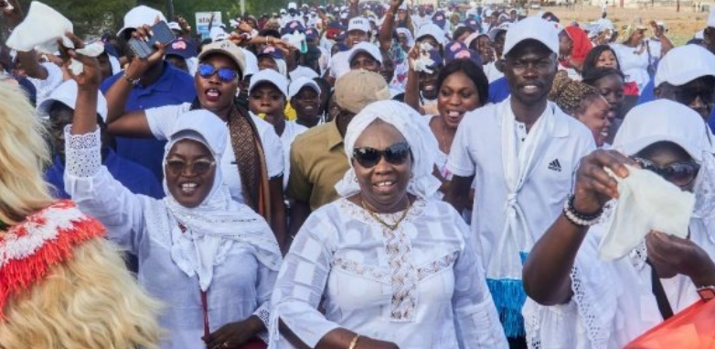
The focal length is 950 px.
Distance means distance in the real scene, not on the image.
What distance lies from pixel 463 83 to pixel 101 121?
220cm

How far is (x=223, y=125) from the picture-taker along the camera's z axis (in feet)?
13.6

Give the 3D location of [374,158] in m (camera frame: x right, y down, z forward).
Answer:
(0.06, -0.06, 3.58)

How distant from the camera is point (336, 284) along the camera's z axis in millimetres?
3435

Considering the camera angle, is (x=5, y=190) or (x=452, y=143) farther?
(x=452, y=143)

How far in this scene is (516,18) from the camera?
2530 cm

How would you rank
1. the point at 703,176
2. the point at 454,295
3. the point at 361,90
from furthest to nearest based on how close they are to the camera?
the point at 361,90
the point at 454,295
the point at 703,176

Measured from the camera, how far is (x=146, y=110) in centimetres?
506

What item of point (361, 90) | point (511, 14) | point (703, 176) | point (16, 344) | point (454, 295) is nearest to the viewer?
point (16, 344)

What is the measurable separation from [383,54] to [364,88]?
13.4 feet

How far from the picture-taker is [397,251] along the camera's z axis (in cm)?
346

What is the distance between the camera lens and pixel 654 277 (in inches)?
115

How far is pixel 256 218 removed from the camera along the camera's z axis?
162 inches

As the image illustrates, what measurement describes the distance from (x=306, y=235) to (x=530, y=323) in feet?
2.88

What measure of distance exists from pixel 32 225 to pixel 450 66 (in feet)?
13.1

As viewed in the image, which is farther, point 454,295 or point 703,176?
point 454,295

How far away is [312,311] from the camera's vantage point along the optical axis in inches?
133

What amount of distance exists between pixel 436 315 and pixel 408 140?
68 centimetres

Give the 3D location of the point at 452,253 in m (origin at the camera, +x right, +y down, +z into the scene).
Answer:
(0.35, 0.29, 3.52)

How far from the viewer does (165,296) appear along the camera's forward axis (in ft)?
12.3

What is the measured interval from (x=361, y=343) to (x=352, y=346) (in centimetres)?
3

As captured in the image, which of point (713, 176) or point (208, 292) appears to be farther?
point (208, 292)

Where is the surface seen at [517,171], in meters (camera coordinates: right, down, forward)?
(0.76, -0.01, 4.50)
